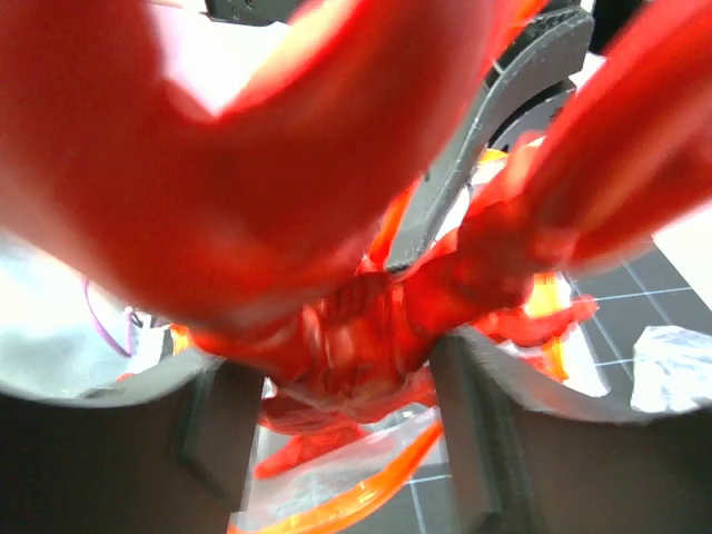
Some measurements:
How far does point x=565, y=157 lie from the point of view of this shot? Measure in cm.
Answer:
Somewhere near 6.9 centimetres.
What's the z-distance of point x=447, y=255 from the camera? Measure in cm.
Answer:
Depth: 9.7 centimetres.
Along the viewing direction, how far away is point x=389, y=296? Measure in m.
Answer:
The depth is 0.110 metres.
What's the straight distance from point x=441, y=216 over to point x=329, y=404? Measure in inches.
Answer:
I get 2.9 inches.
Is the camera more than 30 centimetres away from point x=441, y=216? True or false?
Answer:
False
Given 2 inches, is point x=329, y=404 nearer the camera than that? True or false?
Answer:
False
